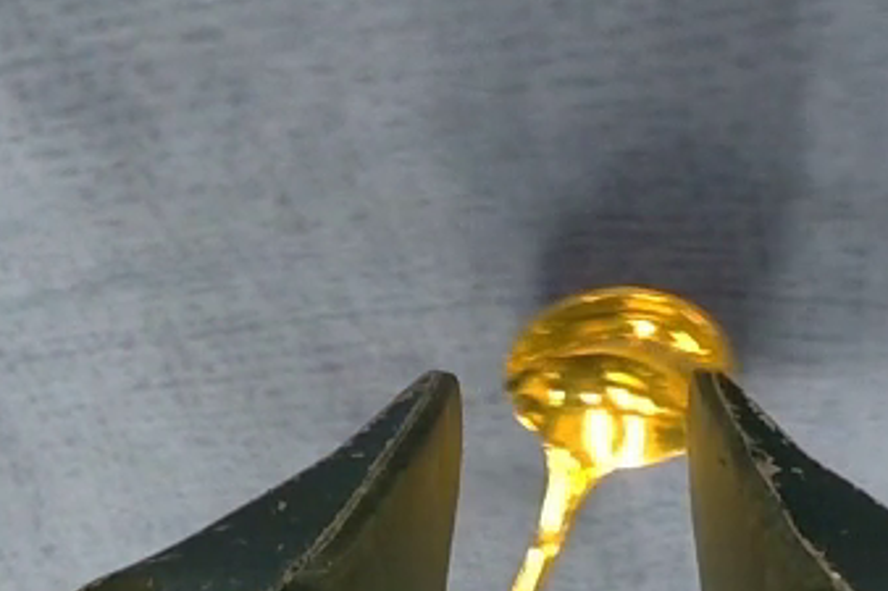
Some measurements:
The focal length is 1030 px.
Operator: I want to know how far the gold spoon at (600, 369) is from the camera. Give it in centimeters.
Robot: 14.6
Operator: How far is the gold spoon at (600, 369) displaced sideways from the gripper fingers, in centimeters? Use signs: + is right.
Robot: 0.4
